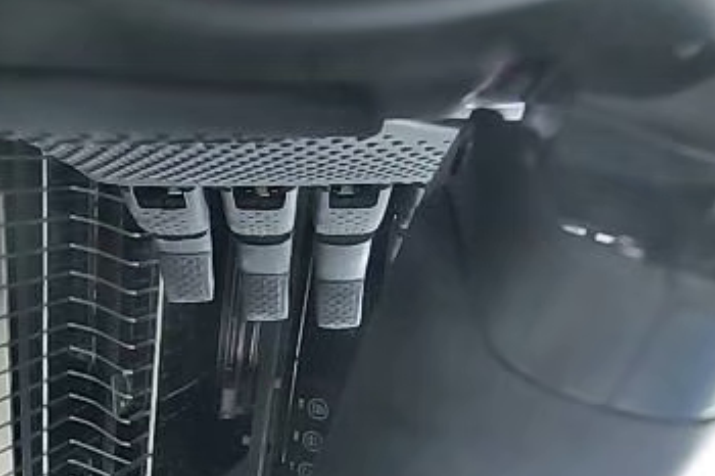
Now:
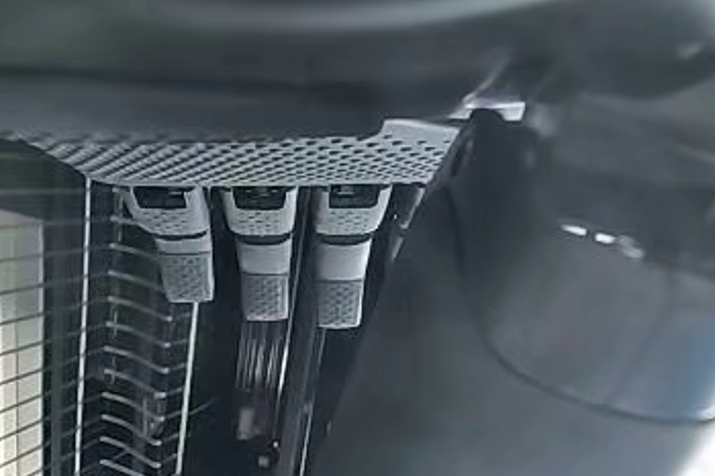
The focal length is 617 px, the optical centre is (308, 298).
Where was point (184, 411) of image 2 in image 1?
[154, 388]
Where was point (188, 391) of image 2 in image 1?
[158, 367]
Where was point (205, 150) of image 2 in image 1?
on the gripper
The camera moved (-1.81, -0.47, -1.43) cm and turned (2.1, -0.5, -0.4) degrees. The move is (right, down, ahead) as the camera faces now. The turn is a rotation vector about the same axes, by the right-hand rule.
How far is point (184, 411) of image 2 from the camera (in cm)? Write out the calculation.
Match in image 1: (154, 388)
Lens distortion: small
With the camera's turn undone = (154, 388) rotated by (-2.1, 0.5, 0.4) degrees = (158, 410)
Parallax in x = 158 − 184 = -26 px
Pixels from centre = 158 − 308 = -150 px
Depth = (focal length × move right − pixels from centre × move ahead) / parallax = (617 × (-1.81) − (-150) × (-1.43)) / (-26) = (-1116.77 − 214.5) / (-26) = -1331.27 / (-26) = 51.2 cm
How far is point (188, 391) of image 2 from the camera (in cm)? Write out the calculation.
Match in image 1: (158, 367)
Lens distortion: small
With the camera's turn undone = (158, 367) rotated by (-2.1, 0.5, 0.4) degrees = (162, 389)
Parallax in x = 162 − 188 = -26 px
Pixels from centre = 162 − 308 = -146 px
Depth = (focal length × move right − pixels from centre × move ahead) / parallax = (617 × (-1.81) − (-146) × (-1.43)) / (-26) = (-1116.77 − 208.78) / (-26) = -1325.55 / (-26) = 51.0 cm
